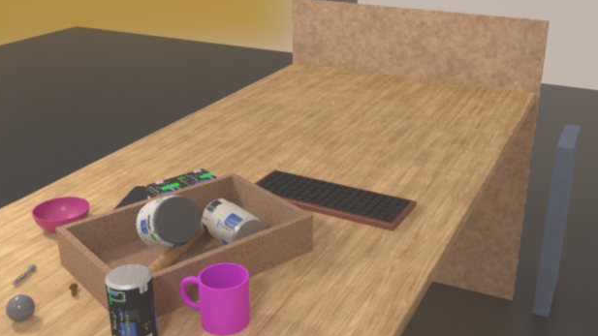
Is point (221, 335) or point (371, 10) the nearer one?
point (221, 335)

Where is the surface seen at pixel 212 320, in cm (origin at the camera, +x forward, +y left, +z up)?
(107.5, 13.2, -23.3)

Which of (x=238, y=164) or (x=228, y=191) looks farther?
(x=238, y=164)

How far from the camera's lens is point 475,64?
2.314 m

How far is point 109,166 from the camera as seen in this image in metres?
1.705

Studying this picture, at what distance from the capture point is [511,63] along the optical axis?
7.408 feet

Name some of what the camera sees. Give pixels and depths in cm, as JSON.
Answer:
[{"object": "jar", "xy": [169, 222], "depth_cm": 119.5}, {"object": "can", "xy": [132, 309], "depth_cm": 100.6}, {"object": "ball", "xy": [20, 308], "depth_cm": 110.3}]

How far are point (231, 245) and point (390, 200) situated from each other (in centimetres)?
42.7

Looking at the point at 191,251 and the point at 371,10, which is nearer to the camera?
the point at 191,251

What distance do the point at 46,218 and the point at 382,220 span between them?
677 mm

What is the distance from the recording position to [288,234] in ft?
4.148

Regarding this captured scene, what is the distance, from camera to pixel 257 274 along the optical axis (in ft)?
4.083

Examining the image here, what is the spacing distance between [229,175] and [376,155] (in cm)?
45.8

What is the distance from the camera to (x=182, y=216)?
1.207 m

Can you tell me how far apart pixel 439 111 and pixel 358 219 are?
0.781m

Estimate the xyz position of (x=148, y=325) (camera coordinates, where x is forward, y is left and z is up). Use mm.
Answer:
(1032, 220, -231)

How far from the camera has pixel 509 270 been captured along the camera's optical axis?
2.533 meters

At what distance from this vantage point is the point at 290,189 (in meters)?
1.537
